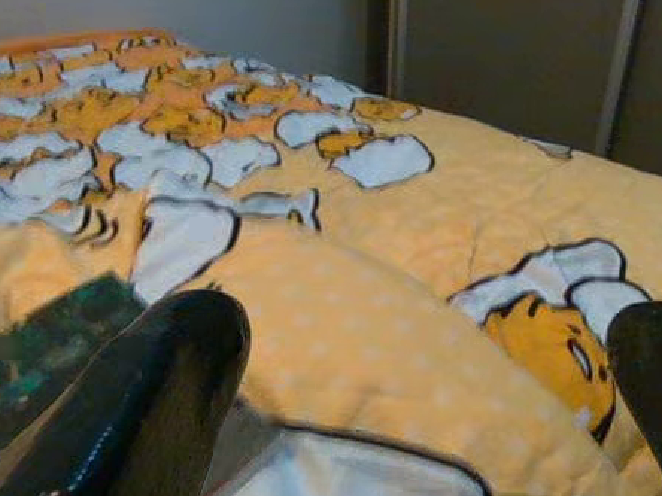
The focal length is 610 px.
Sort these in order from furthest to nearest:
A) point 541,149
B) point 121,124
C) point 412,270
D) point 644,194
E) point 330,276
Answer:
point 121,124
point 541,149
point 644,194
point 412,270
point 330,276

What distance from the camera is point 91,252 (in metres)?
0.478

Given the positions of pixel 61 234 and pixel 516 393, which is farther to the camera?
pixel 61 234

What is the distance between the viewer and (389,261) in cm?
50.6

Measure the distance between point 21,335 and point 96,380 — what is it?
375 mm

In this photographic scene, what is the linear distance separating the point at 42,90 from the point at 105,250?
1.983 ft

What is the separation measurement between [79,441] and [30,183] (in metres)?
0.682

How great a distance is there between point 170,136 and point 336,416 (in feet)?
1.781

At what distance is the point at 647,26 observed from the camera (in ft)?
3.839

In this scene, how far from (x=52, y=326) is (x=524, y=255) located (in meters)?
0.361

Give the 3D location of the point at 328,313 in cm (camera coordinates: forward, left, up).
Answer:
(38.8, 0.1, -4.2)

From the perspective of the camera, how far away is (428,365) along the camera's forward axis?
1.178 feet

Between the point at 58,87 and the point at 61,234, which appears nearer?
the point at 61,234

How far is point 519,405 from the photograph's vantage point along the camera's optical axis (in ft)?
1.143

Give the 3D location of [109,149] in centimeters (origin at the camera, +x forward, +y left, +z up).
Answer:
(75.2, 26.0, 11.6)

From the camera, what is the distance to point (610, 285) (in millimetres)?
490

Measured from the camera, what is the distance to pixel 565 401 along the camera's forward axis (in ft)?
1.305

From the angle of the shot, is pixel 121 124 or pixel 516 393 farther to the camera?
pixel 121 124

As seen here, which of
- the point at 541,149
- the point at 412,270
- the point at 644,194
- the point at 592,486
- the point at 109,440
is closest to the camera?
the point at 109,440

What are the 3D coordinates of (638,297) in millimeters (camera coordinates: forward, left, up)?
(483, -255, -41)

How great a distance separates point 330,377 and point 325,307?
54mm

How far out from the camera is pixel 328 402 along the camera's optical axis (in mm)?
343

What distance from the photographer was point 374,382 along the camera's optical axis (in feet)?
1.149
